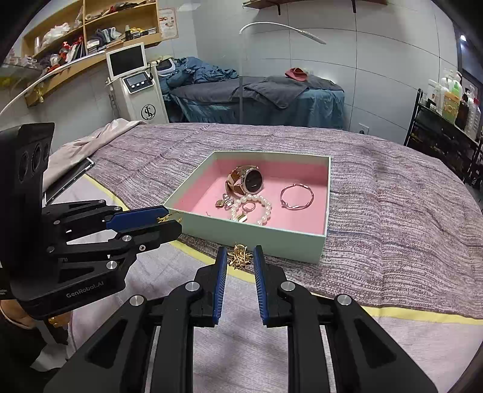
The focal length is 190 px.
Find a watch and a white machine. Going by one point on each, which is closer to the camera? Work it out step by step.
Watch: at (245, 179), depth ≈ 26.9 cm
White machine: at (135, 82), depth ≈ 106.4 cm
Depths: 26.9 < 106.4
Closer: watch
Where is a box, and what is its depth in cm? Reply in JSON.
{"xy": [295, 235], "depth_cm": 16.0}
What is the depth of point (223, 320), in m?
0.151
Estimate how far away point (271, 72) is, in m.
1.426
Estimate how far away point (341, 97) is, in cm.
87.1
